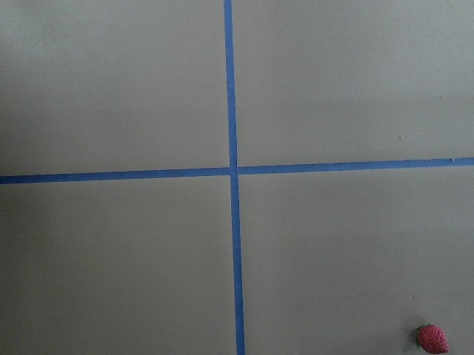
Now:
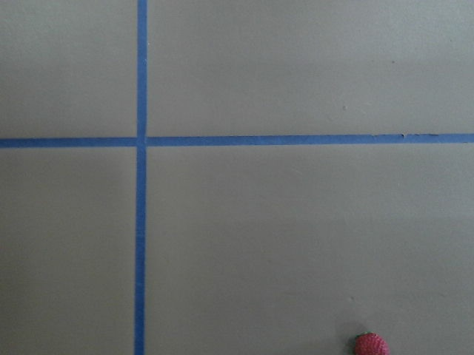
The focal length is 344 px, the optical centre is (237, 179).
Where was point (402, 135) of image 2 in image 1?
[450, 159]
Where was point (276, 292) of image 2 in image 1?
[349, 292]
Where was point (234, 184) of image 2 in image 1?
[310, 203]
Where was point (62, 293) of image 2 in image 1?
[175, 295]
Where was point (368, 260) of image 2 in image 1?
[425, 265]
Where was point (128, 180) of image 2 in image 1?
[224, 202]
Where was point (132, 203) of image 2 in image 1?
[229, 221]
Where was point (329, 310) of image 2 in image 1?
[394, 306]
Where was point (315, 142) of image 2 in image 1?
[376, 167]
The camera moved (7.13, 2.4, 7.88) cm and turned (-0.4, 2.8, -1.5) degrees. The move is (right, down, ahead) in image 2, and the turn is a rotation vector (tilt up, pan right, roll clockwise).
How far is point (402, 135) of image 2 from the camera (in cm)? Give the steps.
In image 1: (450, 159)
Lens distortion: small
Without the rotation = (450, 159) rotated by (0.4, -2.8, 1.5) degrees = (428, 162)
Parallax in y = 162 - 135 = 27 px
Pixels from centre = 162 - 179 = -17 px
Depth = (focal length * move down - pixels from centre * move ahead) / parallax = (344 * 2.4 - (-17) * 7.88) / 27 = (825.6 - (-133.96)) / 27 = 959.56 / 27 = 35.5 cm
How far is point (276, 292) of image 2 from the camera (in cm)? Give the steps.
In image 1: (349, 292)
Lens distortion: small
Without the rotation = (349, 292) rotated by (0.4, -2.8, 1.5) degrees = (328, 290)
Parallax in x = 328 - 276 = 52 px
Pixels from centre = 328 - 237 = 91 px
Depth = (focal length * move right - pixels from centre * move ahead) / parallax = (344 * 7.13 - 91 * 7.88) / 52 = (2452.72 - 717.08) / 52 = 1735.64 / 52 = 33.4 cm
